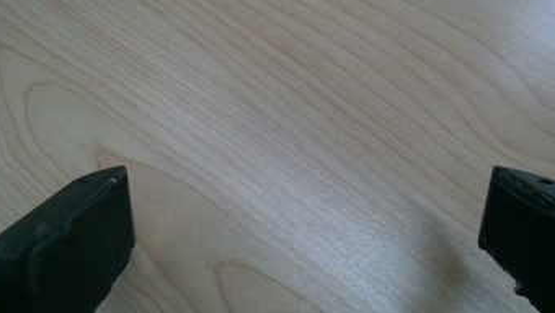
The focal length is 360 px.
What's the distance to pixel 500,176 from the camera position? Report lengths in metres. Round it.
0.08 m
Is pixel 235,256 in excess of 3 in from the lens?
yes
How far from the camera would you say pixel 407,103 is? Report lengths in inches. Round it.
5 in
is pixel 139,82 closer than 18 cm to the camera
yes
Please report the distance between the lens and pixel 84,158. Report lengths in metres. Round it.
0.12 m
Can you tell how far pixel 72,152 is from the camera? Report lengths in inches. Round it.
5 in
